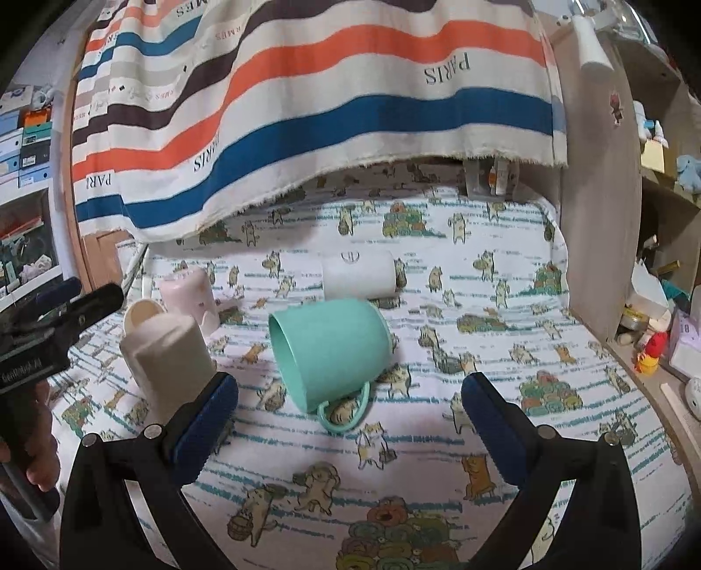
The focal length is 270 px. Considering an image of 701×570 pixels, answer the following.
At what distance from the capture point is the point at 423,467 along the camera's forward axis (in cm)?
16.6

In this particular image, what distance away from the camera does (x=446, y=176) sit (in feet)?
1.761

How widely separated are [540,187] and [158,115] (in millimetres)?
884

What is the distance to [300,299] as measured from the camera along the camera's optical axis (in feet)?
1.511

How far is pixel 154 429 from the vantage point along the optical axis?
0.201 feet

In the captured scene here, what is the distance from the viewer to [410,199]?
44.0cm

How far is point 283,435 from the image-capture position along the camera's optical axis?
203 millimetres

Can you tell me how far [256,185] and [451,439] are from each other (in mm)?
403

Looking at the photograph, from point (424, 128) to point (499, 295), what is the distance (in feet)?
1.056

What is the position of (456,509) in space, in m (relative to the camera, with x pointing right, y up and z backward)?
(0.071, -0.144, -0.129)

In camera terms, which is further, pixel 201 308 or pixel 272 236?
pixel 272 236

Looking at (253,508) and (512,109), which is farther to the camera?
(512,109)

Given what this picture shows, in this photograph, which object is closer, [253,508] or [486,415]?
[486,415]

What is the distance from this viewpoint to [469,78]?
279 millimetres

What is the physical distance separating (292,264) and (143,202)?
38.0 cm

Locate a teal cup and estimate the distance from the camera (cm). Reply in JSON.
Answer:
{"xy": [329, 355], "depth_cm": 19.6}

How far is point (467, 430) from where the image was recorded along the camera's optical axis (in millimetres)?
192

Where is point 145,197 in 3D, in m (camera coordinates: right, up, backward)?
(-0.451, 0.216, -0.435)
